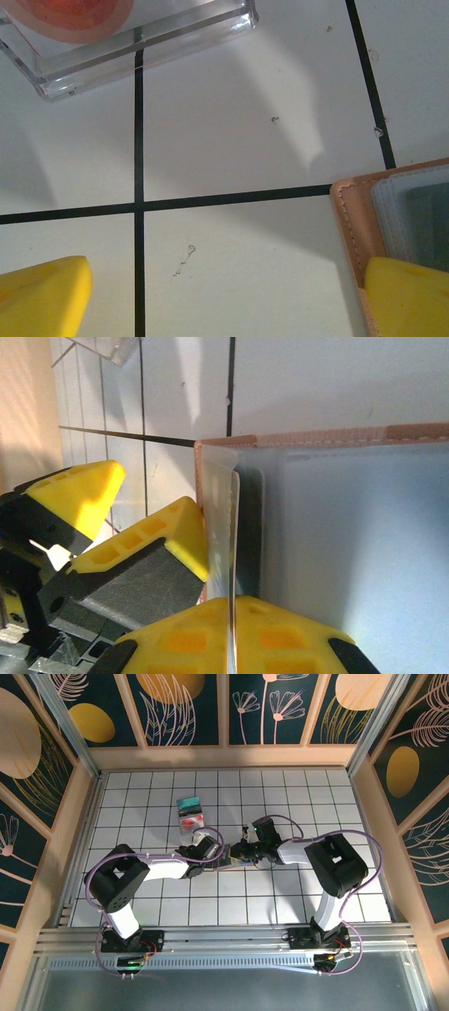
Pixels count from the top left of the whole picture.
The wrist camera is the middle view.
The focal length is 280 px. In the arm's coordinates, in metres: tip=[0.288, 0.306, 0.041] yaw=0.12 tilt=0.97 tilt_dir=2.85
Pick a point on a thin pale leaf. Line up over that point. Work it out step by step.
Thin pale leaf: at (223, 520)
Spot straight below the gripper: (262, 598)
Offset right in the image ~ -0.019 m
Offset up in the image ~ 0.027 m
Image right, in the arm's axes = (cos(yaw), sin(yaw)) = (cos(0.12), sin(0.12)) = (0.993, 0.120)
Image up, in the arm's axes = (-sin(yaw), cos(yaw)) = (-0.120, 0.993)
Move = offset right * image right + offset up * image up = -0.019 * (0.993, 0.120) + 0.027 * (-0.120, 0.993) = (-0.022, 0.025) m
Goal = tip + move = (0.288, 0.306) + (-0.022, 0.025) = (0.266, 0.331) m
Distance to move = sqrt((-0.022)**2 + 0.025**2) = 0.033 m
Lined up already (within 0.02 m)? 0.033 >= 0.02, so no
